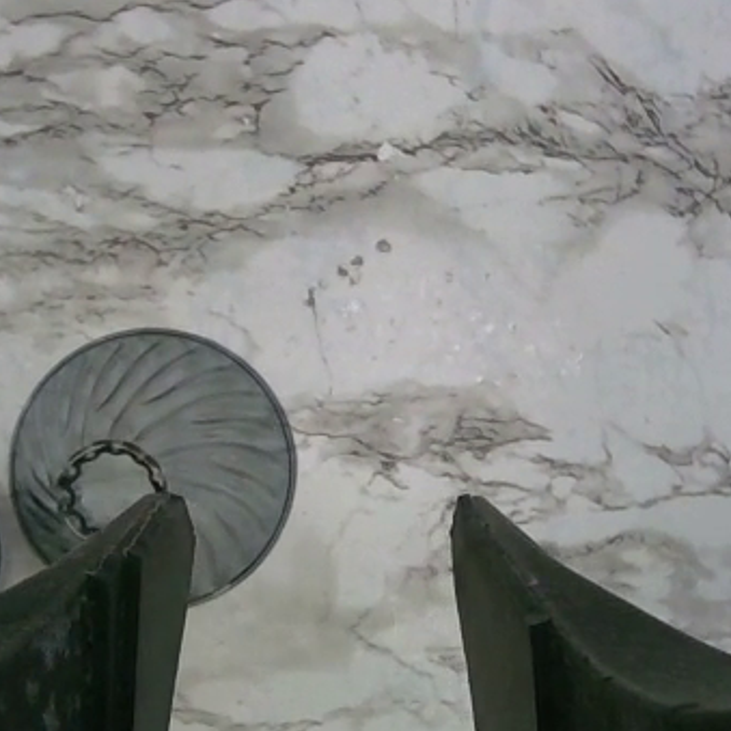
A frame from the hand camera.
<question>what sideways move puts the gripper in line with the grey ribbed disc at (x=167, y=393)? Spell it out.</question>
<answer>Sixty-four millimetres to the left</answer>
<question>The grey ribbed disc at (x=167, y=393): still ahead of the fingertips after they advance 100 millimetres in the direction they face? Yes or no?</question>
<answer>Yes</answer>
